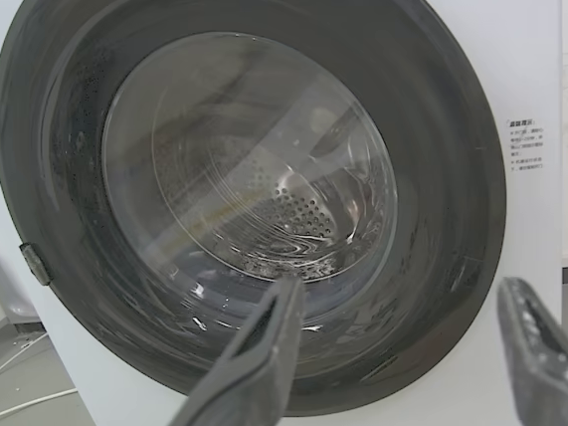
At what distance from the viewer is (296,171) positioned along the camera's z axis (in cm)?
54.1

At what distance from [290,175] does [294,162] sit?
0.63 inches

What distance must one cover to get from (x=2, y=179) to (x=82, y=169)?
81 mm

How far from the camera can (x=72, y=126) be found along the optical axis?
0.531 meters

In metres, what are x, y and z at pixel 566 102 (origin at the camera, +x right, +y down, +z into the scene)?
(0.568, -0.233, 0.925)

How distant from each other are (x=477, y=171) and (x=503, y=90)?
8.4cm

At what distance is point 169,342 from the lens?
1.910 feet

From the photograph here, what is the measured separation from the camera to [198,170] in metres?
0.570

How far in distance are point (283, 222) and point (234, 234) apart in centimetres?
6.0

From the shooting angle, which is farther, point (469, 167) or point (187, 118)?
point (187, 118)

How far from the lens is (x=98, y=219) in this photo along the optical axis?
56.9 centimetres

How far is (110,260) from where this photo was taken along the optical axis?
0.578 metres

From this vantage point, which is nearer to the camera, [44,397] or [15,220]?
[15,220]

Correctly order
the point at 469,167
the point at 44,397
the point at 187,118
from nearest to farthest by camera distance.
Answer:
the point at 469,167
the point at 187,118
the point at 44,397

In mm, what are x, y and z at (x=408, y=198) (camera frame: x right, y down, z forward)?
(113, -14, 443)

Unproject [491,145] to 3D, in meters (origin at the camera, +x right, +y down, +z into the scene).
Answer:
(0.166, -0.056, 0.377)

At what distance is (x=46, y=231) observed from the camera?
22.47 inches

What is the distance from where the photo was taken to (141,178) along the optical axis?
1.871ft

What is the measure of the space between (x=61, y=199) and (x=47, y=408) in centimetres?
82.6

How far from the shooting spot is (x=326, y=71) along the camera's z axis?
437 millimetres

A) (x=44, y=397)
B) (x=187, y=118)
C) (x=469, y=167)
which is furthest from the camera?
(x=44, y=397)

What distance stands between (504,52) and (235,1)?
0.225 meters

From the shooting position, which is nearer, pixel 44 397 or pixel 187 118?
pixel 187 118
